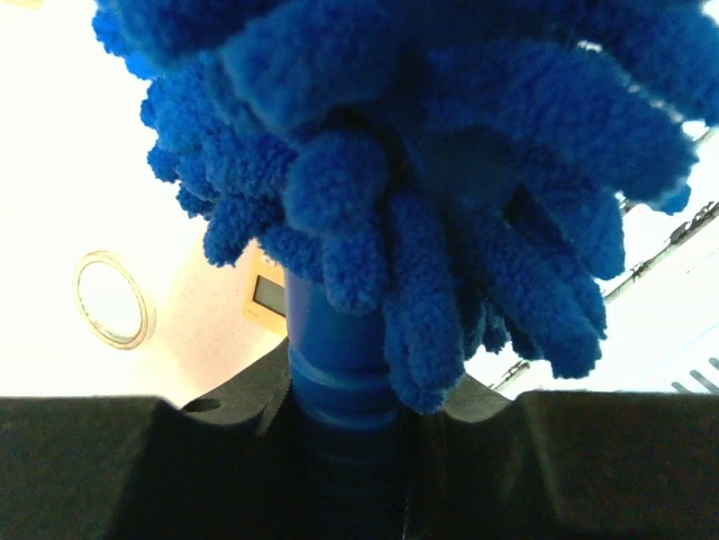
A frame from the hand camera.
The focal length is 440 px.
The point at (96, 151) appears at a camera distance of 0.36 m.
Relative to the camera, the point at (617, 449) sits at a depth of 0.03 m.
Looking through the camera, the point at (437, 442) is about 0.07 m away.
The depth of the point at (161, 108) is 0.07 m.
